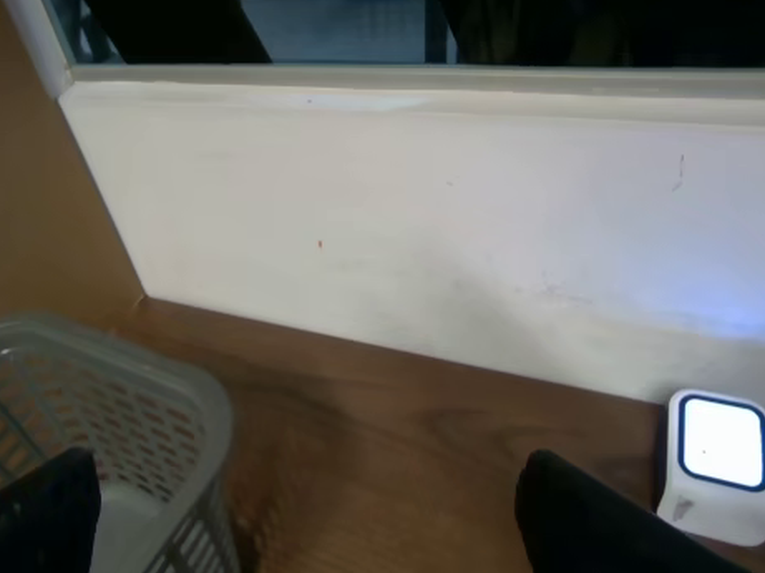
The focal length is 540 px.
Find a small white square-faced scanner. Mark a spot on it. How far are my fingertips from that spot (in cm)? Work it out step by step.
Where the fingertips would meet: at (298, 478), depth ≈ 9.5 cm
Small white square-faced scanner: at (719, 504), depth ≈ 49.5 cm
Ahead = object depth - fingertip depth = 49.5 - 9.5 = 40.0 cm
Right of the fingertips ≈ 38.7 cm
Down from the fingertips ≈ 16.7 cm
Distance = sqrt(ahead^2 + right^2 + down^2) = sqrt(40.0^2 + 38.7^2 + 16.7^2) = 58.1 cm
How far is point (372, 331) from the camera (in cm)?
76.5
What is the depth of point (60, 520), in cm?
8.4
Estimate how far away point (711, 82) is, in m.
0.449
